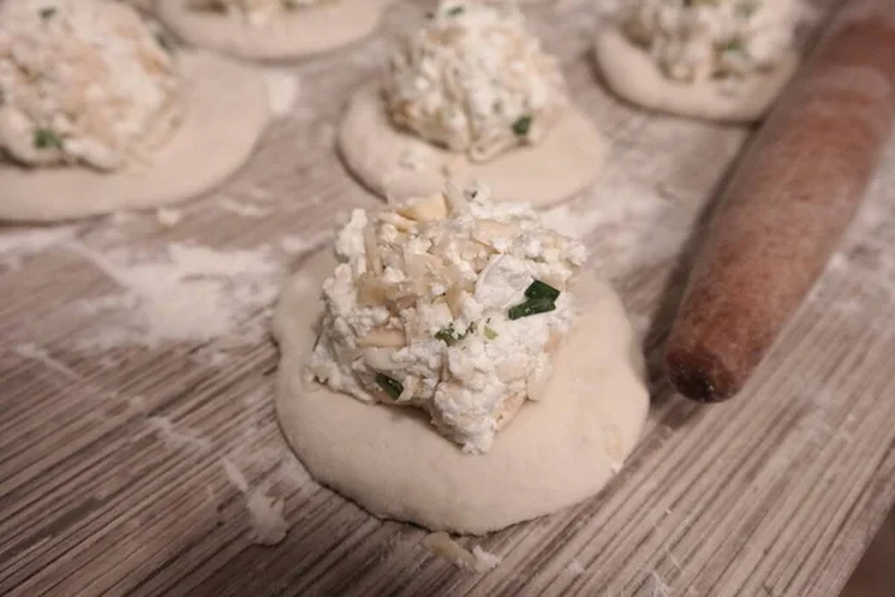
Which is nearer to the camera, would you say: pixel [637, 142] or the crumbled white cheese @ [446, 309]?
the crumbled white cheese @ [446, 309]
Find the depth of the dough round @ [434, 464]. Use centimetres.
32.6cm
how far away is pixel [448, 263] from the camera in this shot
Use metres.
0.317m
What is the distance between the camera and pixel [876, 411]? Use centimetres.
35.5cm
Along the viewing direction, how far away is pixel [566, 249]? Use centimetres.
32.7cm
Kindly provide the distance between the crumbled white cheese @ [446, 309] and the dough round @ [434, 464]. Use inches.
1.7in
